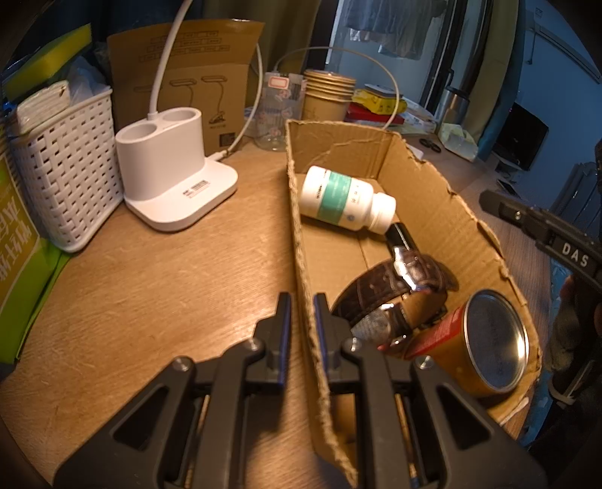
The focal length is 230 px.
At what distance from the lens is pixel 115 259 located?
0.464ft

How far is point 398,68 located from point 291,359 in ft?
7.746

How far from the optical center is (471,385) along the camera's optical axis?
6.4 cm

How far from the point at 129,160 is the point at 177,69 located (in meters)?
0.113

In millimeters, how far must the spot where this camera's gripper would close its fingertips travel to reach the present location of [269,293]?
27

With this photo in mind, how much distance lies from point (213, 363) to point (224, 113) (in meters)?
0.262

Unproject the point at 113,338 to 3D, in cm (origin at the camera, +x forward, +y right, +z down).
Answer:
(10.3, -11.9, 6.1)

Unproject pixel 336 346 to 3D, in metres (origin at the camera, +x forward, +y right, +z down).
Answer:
(0.078, 0.014, 0.038)

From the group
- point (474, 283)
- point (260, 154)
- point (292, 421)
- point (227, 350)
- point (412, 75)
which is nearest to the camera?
point (227, 350)

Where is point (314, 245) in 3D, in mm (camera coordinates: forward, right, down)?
(184, 12, 2)

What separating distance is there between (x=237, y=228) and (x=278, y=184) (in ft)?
0.253

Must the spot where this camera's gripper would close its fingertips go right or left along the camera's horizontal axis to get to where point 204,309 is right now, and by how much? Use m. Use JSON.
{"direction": "left", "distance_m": 0.060}

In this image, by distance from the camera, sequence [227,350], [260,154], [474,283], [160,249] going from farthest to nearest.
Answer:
[260,154] > [160,249] > [474,283] > [227,350]

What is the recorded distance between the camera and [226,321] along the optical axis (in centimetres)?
13.2

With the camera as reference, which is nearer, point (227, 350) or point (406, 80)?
point (227, 350)

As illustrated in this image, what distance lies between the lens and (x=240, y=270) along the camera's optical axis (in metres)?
0.159

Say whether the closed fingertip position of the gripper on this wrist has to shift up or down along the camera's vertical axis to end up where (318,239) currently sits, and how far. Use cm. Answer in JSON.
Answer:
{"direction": "up", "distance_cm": 3.8}

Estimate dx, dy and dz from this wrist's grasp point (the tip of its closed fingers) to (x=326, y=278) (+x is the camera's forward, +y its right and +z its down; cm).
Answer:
(3.4, 2.0, -1.0)

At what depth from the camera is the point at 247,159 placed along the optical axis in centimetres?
26.4

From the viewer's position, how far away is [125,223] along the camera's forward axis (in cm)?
16.7

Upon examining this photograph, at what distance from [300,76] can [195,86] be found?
5.62 inches

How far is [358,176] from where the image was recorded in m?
0.260

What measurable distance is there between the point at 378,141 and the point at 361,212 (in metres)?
0.114

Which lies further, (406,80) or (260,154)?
(406,80)

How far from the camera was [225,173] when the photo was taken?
21.6 centimetres

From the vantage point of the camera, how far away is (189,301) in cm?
13.5

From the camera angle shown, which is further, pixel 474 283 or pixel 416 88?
pixel 416 88
